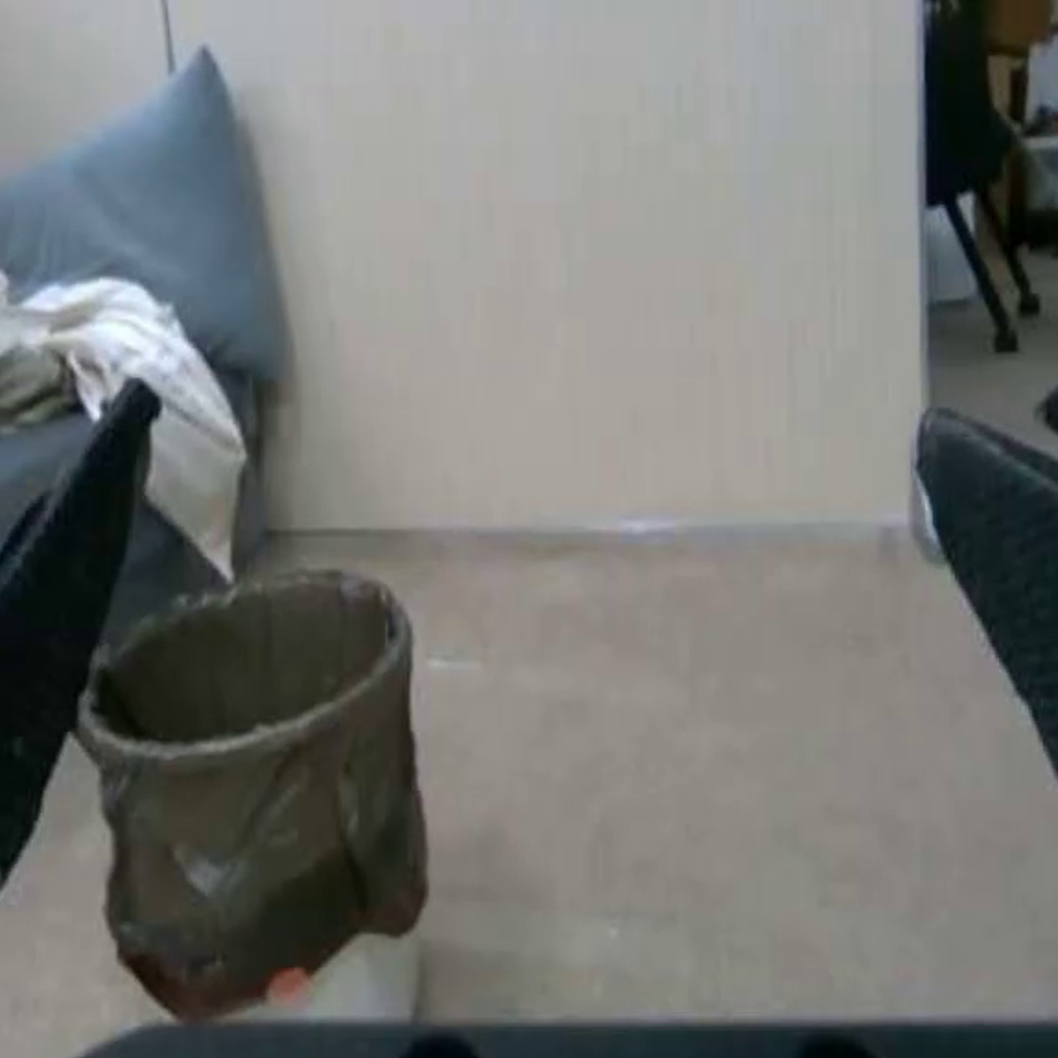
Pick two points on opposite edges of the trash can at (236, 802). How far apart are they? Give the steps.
Physical size ≈ 21.7 cm
Edge pixels: (104, 813), (416, 789)
Apparent size = √((416 − 104)² + (813 − 789)²) = 313 px
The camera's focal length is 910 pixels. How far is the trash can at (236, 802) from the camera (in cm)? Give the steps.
Depth = focal length × physical size ÷ apparent size = 910 × 21.7 ÷ 313 = 63.1 cm
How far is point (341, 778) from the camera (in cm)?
61.1
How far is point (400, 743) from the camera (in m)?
0.658
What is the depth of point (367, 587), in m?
0.737
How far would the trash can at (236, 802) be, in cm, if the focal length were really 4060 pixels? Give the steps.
Depth = focal length × physical size ÷ apparent size = 4060 × 21.7 ÷ 313 = 281.5 cm
